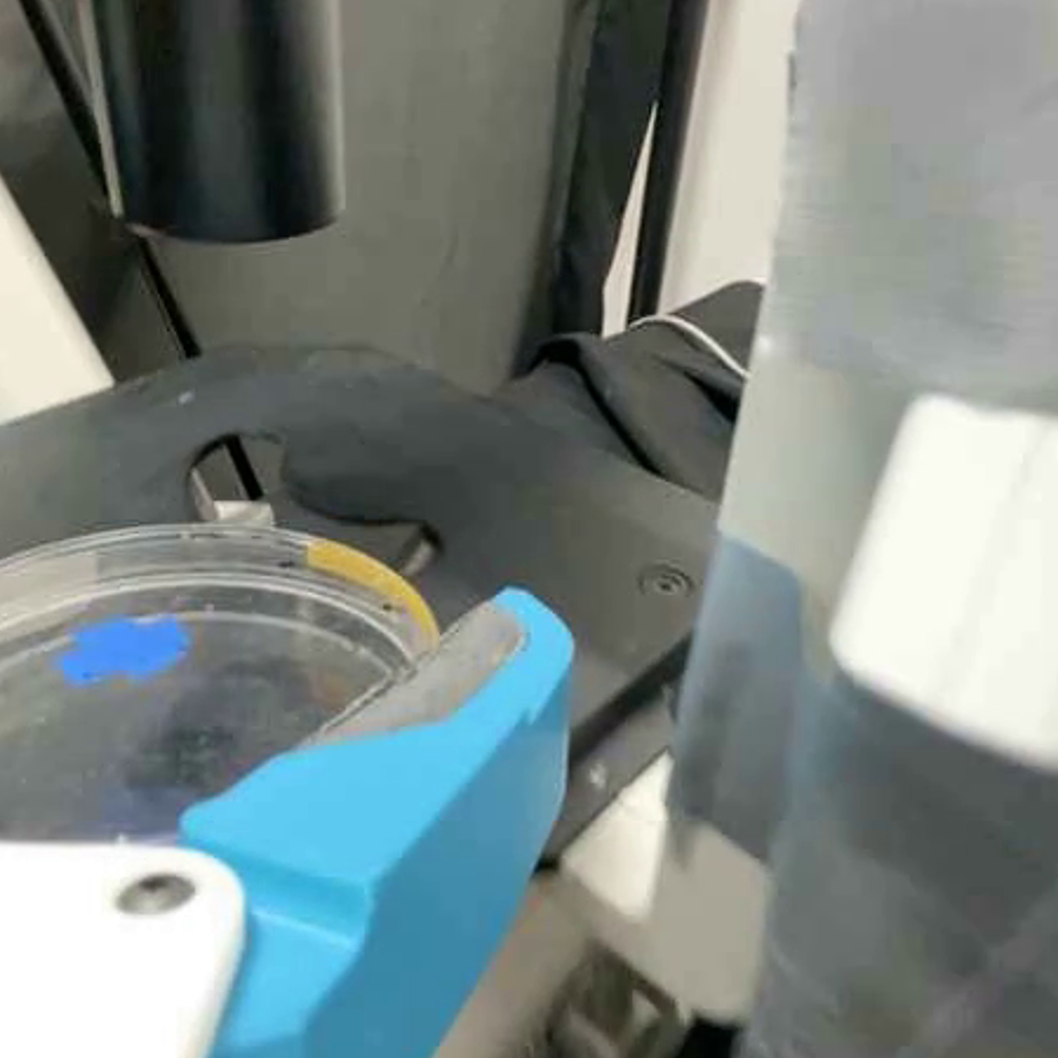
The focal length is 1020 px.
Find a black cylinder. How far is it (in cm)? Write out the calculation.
Position in the image: (212, 48)
Endpoints: (99, 98), (339, 98)
Span in the image = 339 − 99 = 240 px
Physical span ≈ 4.6 cm
Depth = focal length × physical span / span in the image = 1020 × 4.6 / 240 = 19.6 cm
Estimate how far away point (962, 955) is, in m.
0.111
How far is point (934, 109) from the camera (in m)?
0.079
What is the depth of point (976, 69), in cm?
7.5
